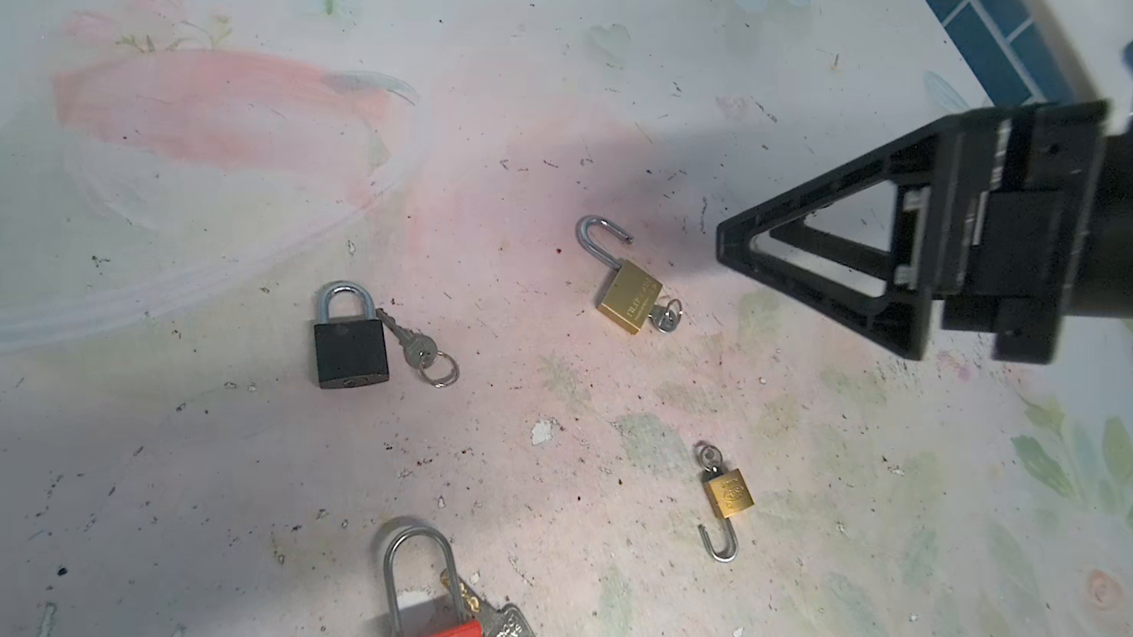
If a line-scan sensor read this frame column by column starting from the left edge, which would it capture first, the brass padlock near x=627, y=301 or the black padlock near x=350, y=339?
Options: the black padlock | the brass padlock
the black padlock
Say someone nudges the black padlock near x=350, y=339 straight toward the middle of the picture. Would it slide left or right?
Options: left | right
right
